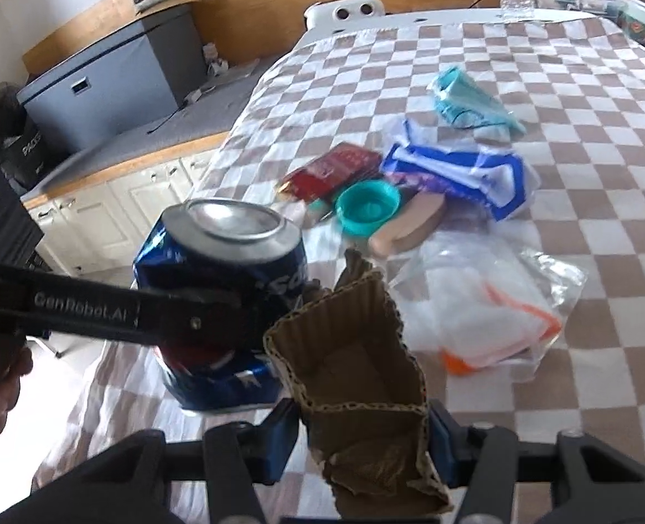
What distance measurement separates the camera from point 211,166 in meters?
0.475

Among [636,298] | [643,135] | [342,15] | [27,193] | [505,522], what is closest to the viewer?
[505,522]

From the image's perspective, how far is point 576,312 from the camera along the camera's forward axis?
0.731 feet

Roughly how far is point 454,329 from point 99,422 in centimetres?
25.3

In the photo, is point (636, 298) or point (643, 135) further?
point (643, 135)

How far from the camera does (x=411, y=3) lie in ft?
4.160

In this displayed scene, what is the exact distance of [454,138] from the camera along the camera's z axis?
38.7cm

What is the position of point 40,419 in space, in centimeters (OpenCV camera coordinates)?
(-112.0, 56.3, 124.5)

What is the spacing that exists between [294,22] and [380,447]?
1607 millimetres

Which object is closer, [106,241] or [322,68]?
[322,68]

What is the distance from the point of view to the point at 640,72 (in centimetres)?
43.7

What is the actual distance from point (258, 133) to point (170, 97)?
39.38 inches

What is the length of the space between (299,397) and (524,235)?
0.756 ft

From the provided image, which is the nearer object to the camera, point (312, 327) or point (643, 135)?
point (312, 327)

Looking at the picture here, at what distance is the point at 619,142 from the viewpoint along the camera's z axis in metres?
0.332

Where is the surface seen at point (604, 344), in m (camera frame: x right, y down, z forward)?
(0.169, 0.046, 0.202)

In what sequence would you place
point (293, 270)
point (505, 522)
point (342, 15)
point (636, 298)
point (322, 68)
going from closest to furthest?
point (505, 522) → point (293, 270) → point (636, 298) → point (322, 68) → point (342, 15)

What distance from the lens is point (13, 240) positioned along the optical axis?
1.254 meters

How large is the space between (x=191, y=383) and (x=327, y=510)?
3.74 inches

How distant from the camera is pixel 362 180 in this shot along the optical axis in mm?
349

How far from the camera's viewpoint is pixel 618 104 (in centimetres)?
38.2

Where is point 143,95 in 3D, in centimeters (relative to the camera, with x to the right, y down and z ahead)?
(-63.8, -59.7, 128.1)

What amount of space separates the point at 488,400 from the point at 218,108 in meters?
1.243
